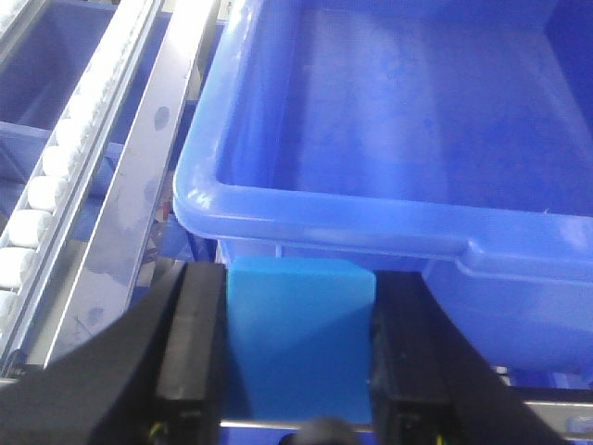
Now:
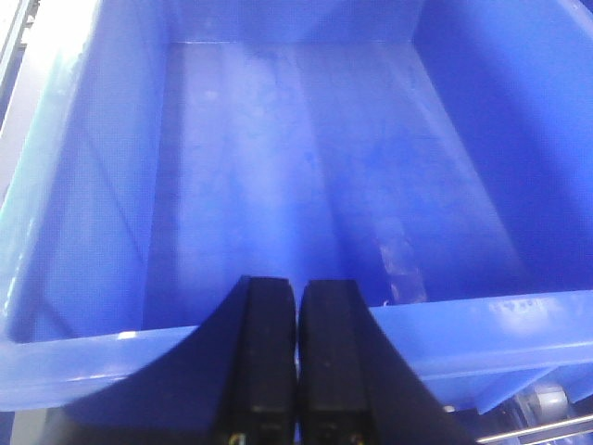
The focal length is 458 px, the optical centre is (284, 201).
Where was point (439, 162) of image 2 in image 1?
[563, 147]
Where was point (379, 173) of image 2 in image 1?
[498, 148]
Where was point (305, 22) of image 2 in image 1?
out of view
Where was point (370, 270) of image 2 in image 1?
hidden
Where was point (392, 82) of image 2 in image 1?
[519, 65]
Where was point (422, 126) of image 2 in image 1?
[547, 110]
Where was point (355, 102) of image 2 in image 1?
[479, 80]
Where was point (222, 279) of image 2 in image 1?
hidden
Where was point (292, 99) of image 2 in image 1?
[415, 70]
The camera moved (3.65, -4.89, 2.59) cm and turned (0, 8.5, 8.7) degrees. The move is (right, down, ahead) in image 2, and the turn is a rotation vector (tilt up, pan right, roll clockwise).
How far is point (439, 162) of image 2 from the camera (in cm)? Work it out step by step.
In image 1: (563, 147)
Lens distortion: small
With the camera's turn undone = (563, 147) rotated by (0, -8.5, -8.7) degrees = (467, 117)
Parallax in y = 117 - 162 = -45 px
Pixels from centre = 117 - 201 = -84 px
Depth = (focal length × move down - pixels from centre × move ahead) / parallax = (458 × (-4.89) - (-84) × 2.59) / (-45) = (-2239.62 - (-217.56)) / (-45) = -2022.06 / (-45) = 44.9 cm
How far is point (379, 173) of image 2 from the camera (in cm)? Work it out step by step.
In image 1: (498, 148)
Lens distortion: small
With the camera's turn undone = (498, 148) rotated by (0, -8.5, -8.7) degrees = (411, 126)
Parallax in y = 126 - 173 = -47 px
Pixels from centre = 126 - 201 = -75 px
Depth = (focal length × move down - pixels from centre × move ahead) / parallax = (458 × (-4.89) - (-75) × 2.59) / (-47) = (-2239.62 - (-194.25)) / (-47) = -2045.37 / (-47) = 43.5 cm
